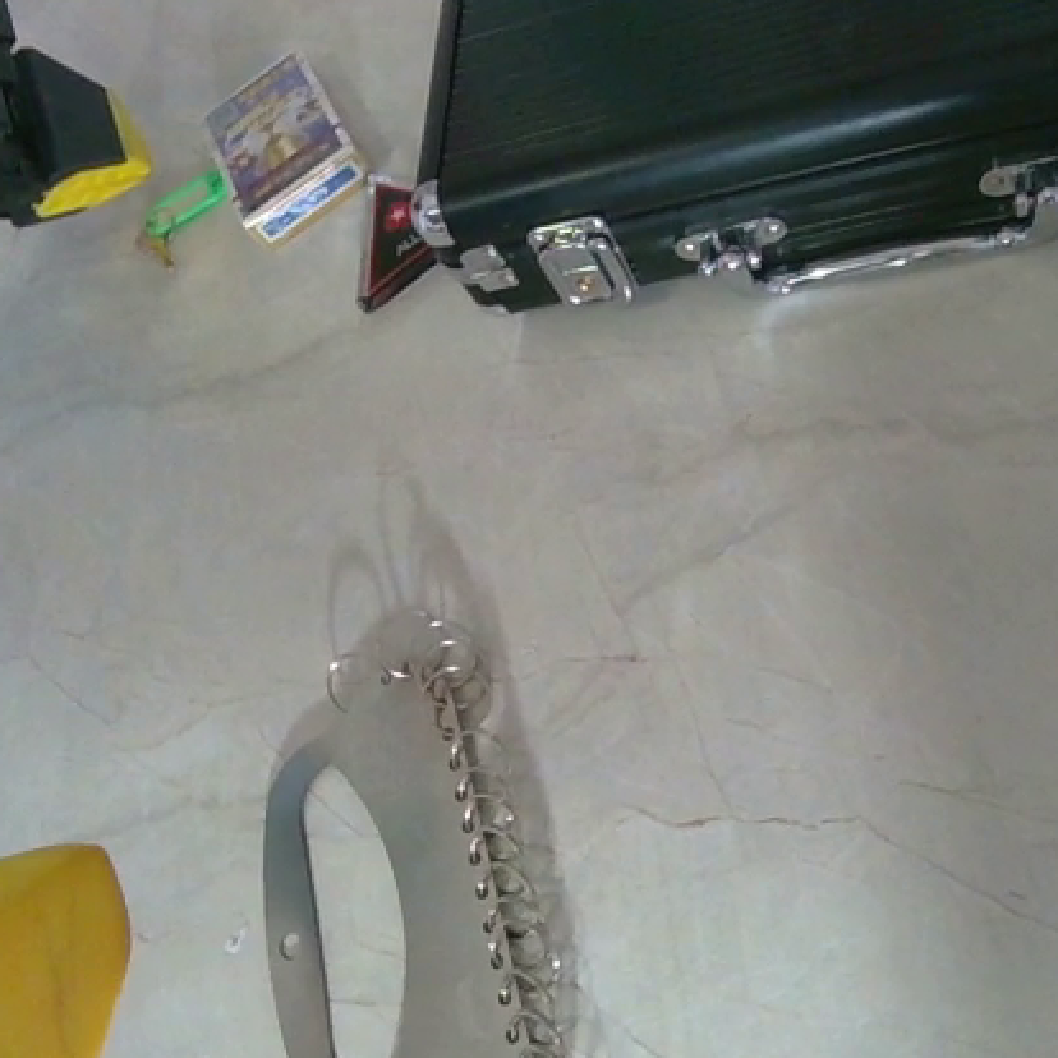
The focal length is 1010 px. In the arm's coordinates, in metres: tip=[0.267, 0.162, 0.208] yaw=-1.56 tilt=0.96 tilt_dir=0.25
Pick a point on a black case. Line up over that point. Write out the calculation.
Black case: at (760, 93)
Where the gripper would land: (864, 967)
Offset right in the picture ≈ 0.007 m, ignoring height (the point only appears left of the landing spot because of the viewpoint)
Offset up in the picture ≈ 0.233 m
Picture right, in the arm's axes = (cos(yaw), sin(yaw)) = (cos(-1.56), sin(-1.56)) = (0.011, -1.000)
Picture up, in the arm's axes = (-sin(yaw), cos(yaw)) = (1.000, 0.011)
Move = offset right · picture right + offset up · picture up = 0.007 · (0.011, -1.000) + 0.233 · (1.000, 0.011) = (0.233, -0.004) m
Target = tip + move = (0.267, 0.162) + (0.233, -0.004) = (0.500, 0.158) m
Length of the move = √(0.233² + (-0.004)²) = 0.233 m
Lined up before moving (within 0.02 m)? 0.233 ≥ 0.02, so no
